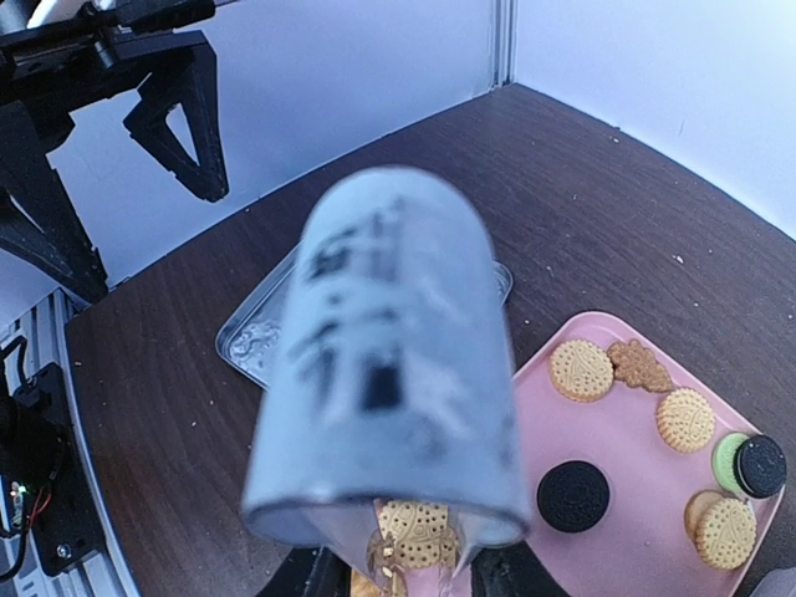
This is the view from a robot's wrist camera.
If the robot kept only the left half of the image, would the round tan cookie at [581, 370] still be visible?

no

After a pan to centre the round tan cookie that stops halfway, on which side of centre does the round tan cookie remain, left or right?

right

If the pink tray at [639, 552] must end up exactly halfway across the photo, which way does it travel, right or left?

left

